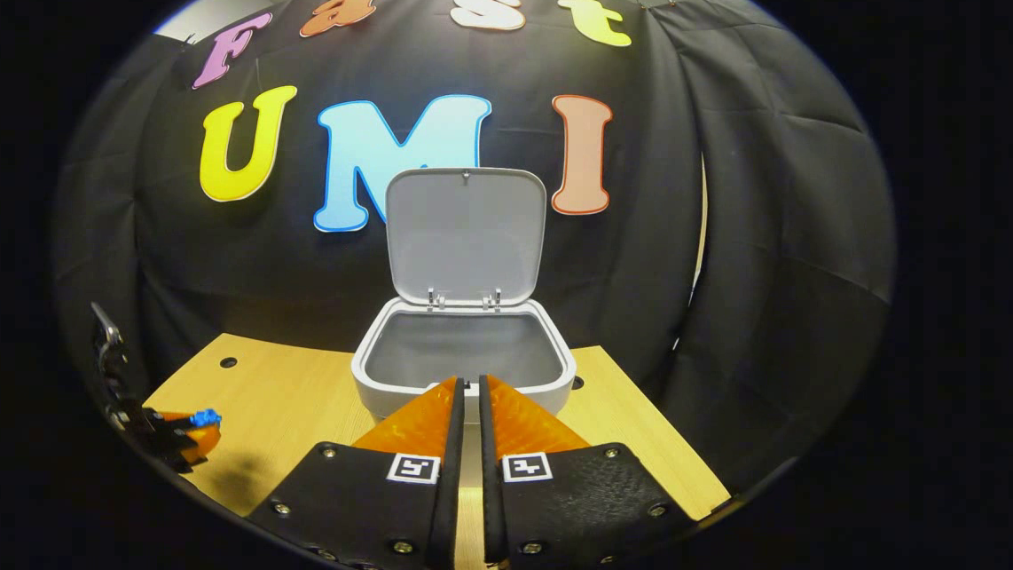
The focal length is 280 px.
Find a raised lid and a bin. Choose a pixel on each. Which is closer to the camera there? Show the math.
Raised lid: at (466, 237), depth ≈ 35.1 cm
Bin: at (464, 345), depth ≈ 41.9 cm
Depths: 35.1 < 41.9
Closer to the camera: raised lid
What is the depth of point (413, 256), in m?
0.361
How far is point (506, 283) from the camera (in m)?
0.379
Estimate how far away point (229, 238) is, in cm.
49.0
